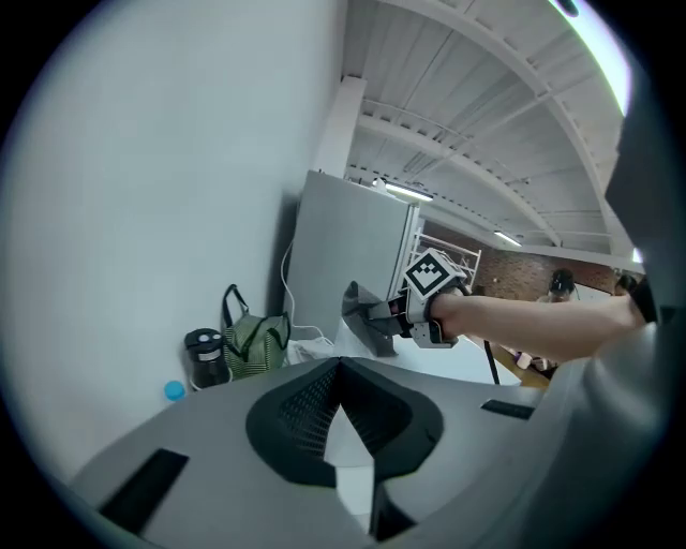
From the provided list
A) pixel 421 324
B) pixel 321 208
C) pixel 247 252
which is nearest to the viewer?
pixel 421 324

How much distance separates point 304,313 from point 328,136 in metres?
1.233

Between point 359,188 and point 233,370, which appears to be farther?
point 359,188

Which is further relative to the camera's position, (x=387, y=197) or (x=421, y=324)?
(x=387, y=197)

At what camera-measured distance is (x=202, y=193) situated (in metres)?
0.242

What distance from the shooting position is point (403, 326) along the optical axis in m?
0.295

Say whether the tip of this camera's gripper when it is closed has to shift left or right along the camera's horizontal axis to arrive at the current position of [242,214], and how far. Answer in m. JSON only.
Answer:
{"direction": "left", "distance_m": 0.301}

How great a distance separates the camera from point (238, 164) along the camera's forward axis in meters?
0.322

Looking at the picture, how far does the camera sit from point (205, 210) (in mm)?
265

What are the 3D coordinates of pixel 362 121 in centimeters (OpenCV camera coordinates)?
(25.3, -199.0, 167.8)

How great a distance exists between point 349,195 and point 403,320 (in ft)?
1.954

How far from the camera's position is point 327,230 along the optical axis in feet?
2.259

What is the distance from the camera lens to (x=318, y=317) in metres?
0.718

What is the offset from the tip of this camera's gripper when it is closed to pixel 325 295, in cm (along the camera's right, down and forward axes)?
(-9.0, 5.2, 60.5)

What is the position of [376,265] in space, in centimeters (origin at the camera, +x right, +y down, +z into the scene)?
(15.5, -3.0, 74.8)

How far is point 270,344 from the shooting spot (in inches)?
15.64

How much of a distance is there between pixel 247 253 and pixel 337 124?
121.8 cm

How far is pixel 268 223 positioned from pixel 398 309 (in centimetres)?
57.0

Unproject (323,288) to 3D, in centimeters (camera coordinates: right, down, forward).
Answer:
(-9.1, 7.6, 71.1)

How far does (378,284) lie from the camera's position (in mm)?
759

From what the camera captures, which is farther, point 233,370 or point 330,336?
point 330,336

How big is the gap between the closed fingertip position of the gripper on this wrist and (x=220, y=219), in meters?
0.409

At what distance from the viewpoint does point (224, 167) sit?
279mm

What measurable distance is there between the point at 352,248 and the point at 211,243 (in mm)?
534

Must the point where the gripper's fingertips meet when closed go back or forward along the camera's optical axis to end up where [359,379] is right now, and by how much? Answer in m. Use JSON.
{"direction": "back", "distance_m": 0.032}

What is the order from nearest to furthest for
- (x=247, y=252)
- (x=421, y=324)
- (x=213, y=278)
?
(x=421, y=324)
(x=213, y=278)
(x=247, y=252)

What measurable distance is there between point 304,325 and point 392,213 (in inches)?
26.34
